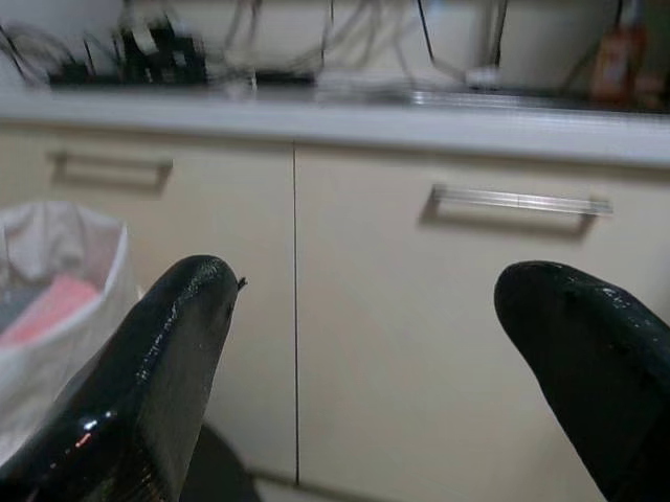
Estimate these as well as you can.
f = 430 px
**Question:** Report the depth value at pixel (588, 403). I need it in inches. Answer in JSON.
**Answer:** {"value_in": 2.9}

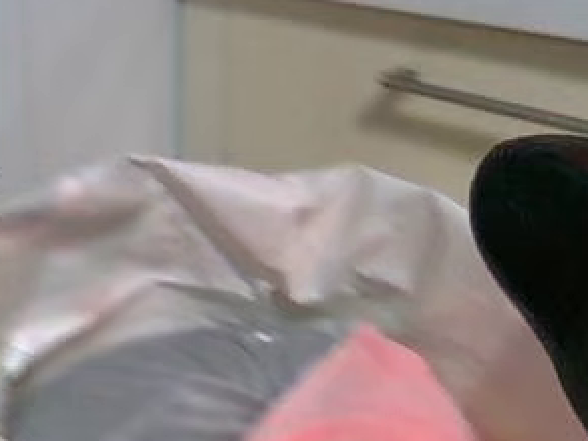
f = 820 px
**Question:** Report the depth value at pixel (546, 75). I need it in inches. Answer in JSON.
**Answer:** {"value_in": 21.4}

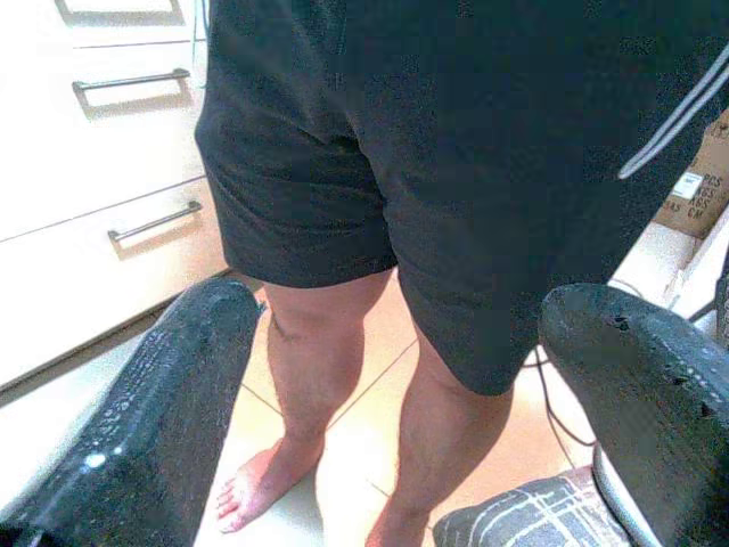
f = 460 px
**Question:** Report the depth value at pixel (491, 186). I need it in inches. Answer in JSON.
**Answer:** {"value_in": 9.3}

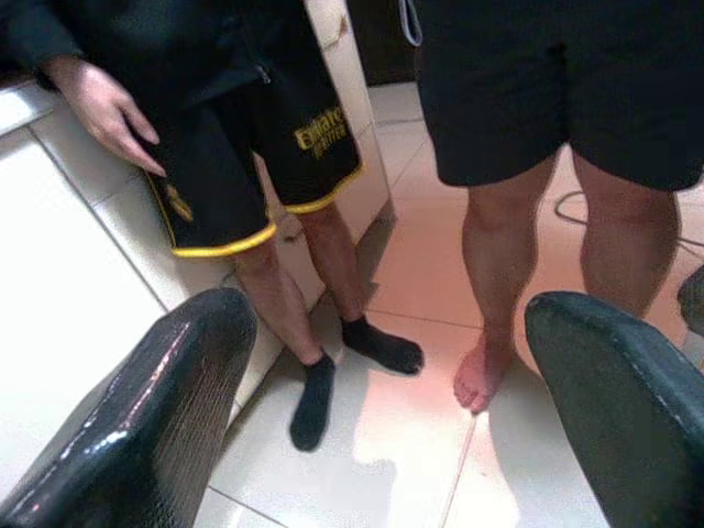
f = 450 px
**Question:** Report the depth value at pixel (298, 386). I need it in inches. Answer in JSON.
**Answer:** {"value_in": 40.1}

